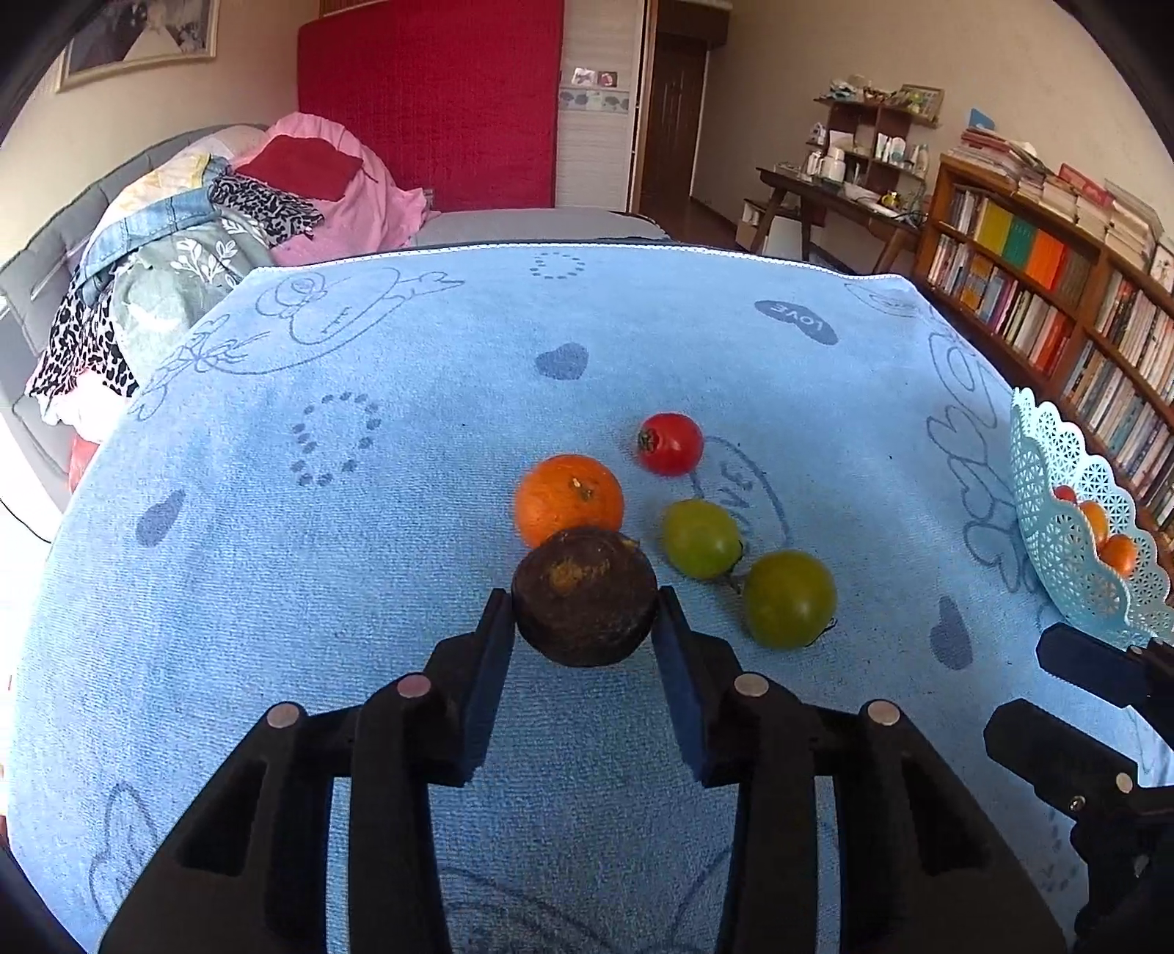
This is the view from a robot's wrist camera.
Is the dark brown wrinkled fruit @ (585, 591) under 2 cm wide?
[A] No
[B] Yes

[A]

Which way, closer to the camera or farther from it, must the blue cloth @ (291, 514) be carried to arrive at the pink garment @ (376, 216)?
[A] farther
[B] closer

[A]

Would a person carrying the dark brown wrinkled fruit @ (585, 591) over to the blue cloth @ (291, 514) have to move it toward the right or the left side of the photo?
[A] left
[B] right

[A]

